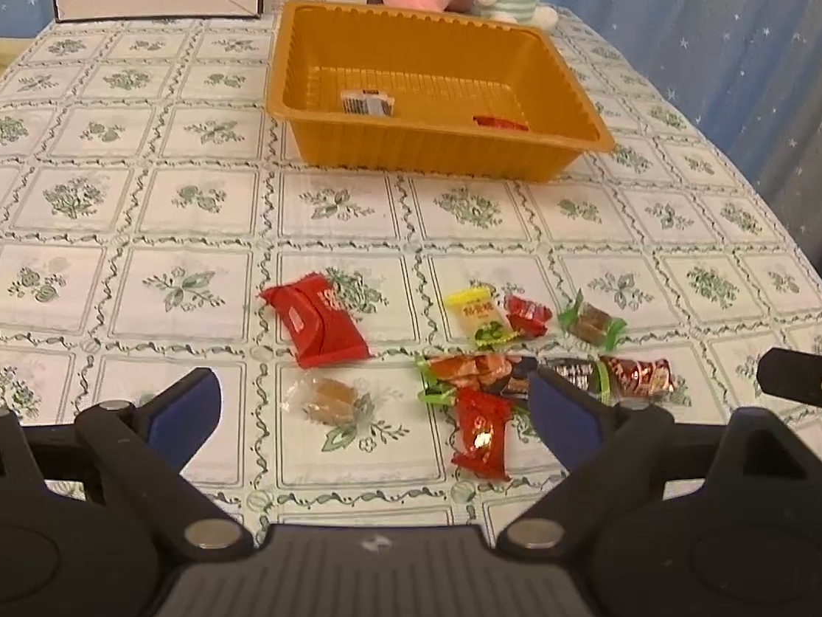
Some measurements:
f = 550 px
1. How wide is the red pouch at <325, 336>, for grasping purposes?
3.4 cm
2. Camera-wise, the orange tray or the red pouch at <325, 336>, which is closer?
the red pouch
